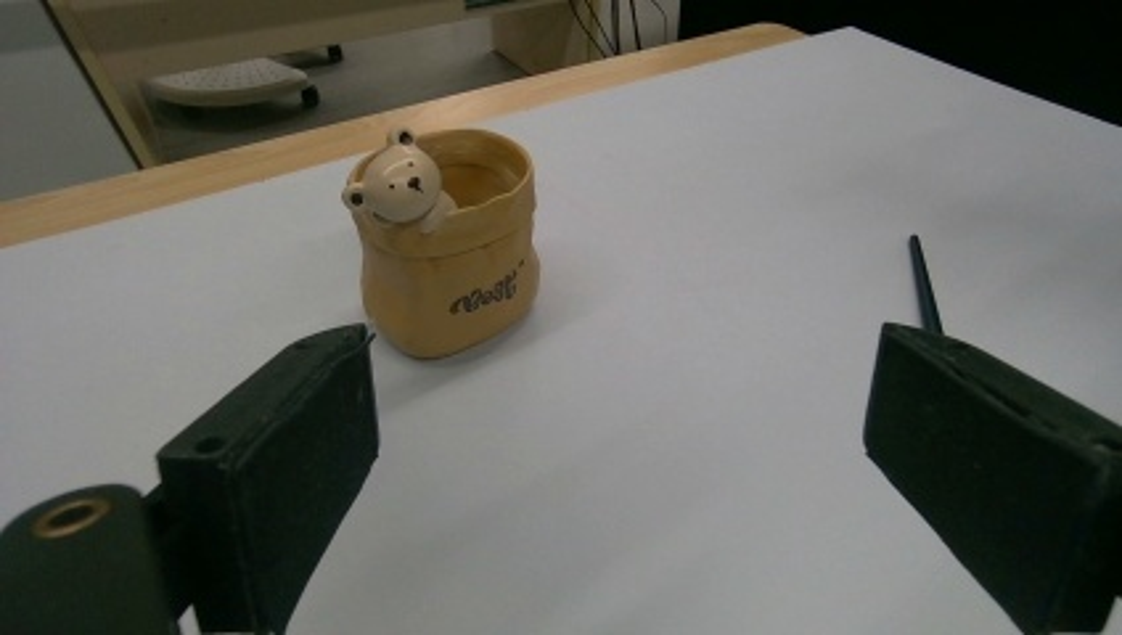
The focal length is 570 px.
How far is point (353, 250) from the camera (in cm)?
32.3
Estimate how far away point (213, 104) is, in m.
1.560
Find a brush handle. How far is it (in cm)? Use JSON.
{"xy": [922, 281], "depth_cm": 30.8}
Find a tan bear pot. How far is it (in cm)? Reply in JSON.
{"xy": [440, 244], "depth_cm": 22.4}
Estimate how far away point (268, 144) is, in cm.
44.0
